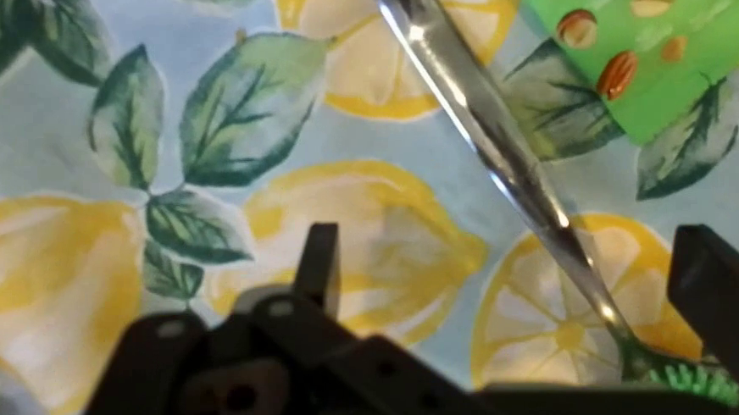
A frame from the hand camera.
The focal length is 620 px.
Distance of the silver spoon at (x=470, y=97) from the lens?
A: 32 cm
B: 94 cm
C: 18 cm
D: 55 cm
C
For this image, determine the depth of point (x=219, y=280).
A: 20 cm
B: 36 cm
A
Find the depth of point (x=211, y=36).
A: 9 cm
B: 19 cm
B
